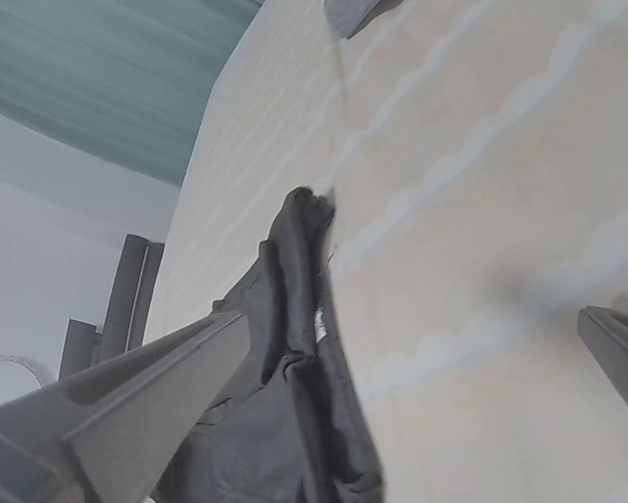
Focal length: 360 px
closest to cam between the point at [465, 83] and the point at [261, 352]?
point at [465, 83]
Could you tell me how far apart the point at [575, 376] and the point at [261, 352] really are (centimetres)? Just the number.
19.8
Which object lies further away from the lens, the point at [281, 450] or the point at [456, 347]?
point at [281, 450]
